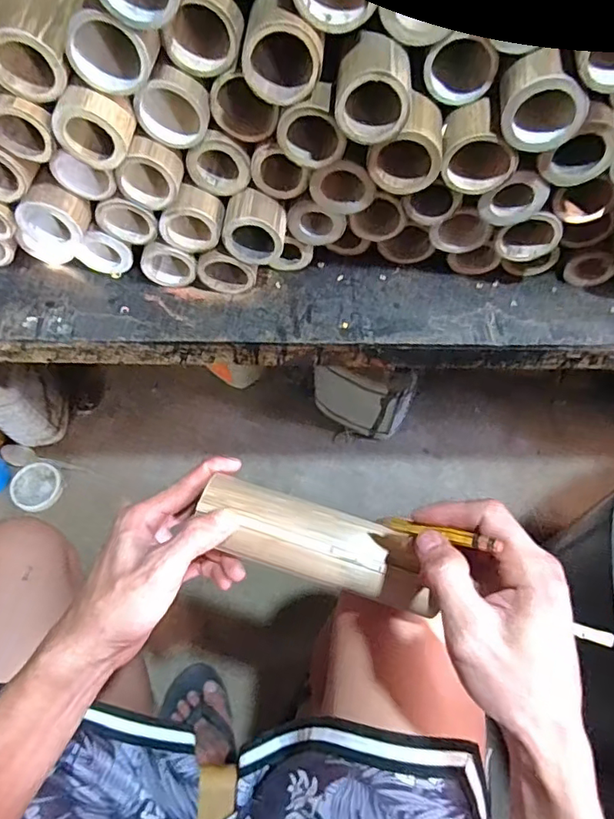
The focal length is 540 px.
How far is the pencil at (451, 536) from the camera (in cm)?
31.9
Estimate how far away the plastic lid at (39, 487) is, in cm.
99.6
